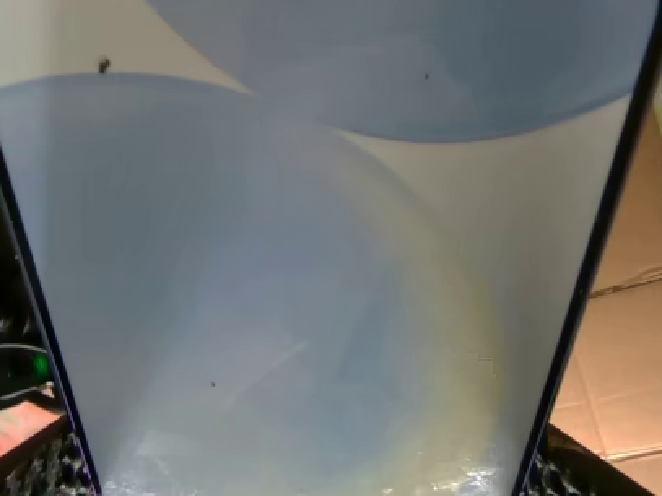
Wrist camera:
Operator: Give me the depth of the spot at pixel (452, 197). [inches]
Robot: Around 3 in.
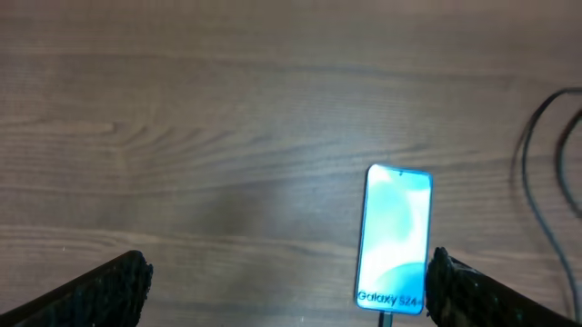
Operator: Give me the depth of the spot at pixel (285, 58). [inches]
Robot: Around 14 in.
